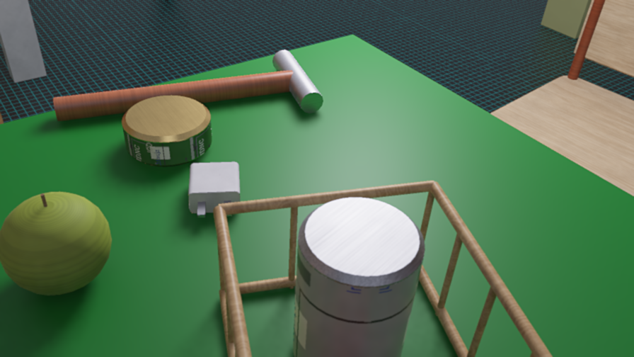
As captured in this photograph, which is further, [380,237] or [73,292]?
[73,292]

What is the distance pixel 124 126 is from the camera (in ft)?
1.817

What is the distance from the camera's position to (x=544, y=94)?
1563mm

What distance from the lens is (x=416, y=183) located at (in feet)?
1.360

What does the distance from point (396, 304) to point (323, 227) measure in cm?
6.0

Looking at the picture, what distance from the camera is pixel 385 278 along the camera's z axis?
0.311 metres

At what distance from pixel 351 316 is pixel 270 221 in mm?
195

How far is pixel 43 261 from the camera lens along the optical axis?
0.387 meters

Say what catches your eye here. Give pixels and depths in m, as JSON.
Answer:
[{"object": "plug", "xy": [212, 186], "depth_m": 0.503}, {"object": "hammer", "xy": [199, 91], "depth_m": 0.641}, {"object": "can", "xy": [167, 130], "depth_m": 0.547}]

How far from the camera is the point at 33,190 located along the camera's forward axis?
521 mm

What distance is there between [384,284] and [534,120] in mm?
1265

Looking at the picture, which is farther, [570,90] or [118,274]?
[570,90]

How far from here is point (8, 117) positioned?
2172 millimetres

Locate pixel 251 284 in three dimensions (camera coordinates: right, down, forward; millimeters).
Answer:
(-49, 79, 435)

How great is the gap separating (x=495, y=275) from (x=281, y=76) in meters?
0.398

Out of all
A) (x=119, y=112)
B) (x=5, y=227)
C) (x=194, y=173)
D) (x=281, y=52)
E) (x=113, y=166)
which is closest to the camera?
(x=5, y=227)

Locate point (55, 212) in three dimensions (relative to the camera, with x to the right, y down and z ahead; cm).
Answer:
(-17.9, 2.3, 39.8)

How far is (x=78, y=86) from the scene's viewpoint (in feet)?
7.814
